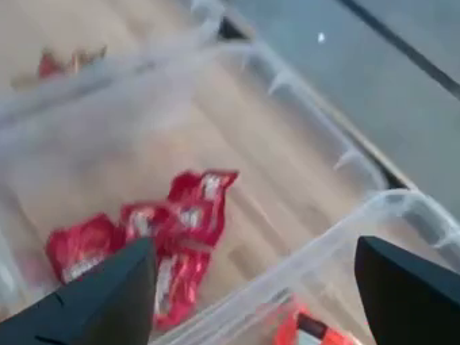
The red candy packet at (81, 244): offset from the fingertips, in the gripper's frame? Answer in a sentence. It's 13.7 cm to the left, 13.8 cm down and 25.5 cm forward.
